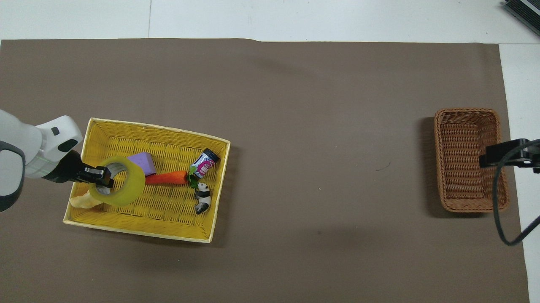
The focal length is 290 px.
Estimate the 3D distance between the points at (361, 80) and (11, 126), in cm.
86.2
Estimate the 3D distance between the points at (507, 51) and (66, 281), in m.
1.51
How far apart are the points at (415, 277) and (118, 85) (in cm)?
105.9
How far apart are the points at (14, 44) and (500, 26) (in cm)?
158.3
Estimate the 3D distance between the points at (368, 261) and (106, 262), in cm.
75.1
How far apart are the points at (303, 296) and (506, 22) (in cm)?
109.1
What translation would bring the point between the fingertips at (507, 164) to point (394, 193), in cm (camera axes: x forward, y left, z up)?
38.0, 2.6, -10.5
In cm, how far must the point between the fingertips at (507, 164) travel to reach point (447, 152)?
40.2
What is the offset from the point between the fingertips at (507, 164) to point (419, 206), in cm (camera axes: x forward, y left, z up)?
37.6, -4.6, -14.2
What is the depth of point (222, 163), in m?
0.84
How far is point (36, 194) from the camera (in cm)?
85.1
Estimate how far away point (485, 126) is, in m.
0.87
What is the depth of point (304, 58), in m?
0.92
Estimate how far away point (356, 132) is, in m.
0.89
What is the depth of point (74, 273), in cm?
81.5
